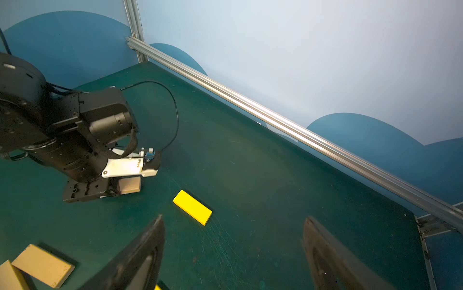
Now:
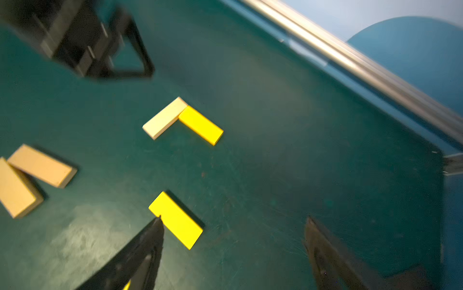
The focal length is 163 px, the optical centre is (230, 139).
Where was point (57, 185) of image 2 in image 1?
[54, 285]
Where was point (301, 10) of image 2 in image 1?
[271, 106]
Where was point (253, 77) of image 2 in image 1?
[238, 157]
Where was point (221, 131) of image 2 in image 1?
[210, 211]
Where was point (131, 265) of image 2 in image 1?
on the gripper
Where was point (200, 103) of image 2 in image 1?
[193, 185]
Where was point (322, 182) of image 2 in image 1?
hidden
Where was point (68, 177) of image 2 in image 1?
[65, 275]
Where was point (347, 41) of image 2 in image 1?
[307, 128]
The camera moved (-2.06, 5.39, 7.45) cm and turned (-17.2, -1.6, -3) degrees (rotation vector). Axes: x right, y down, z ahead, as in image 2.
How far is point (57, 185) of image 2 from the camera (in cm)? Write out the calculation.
In image 1: (54, 285)
Lens distortion: small, but non-square pixels can throw off triangulation
Depth by eye ≈ 25.6 cm
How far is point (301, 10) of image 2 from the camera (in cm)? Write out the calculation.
In image 1: (271, 106)
Lens distortion: small, but non-square pixels can throw off triangulation
Depth by eye ≈ 41.5 cm
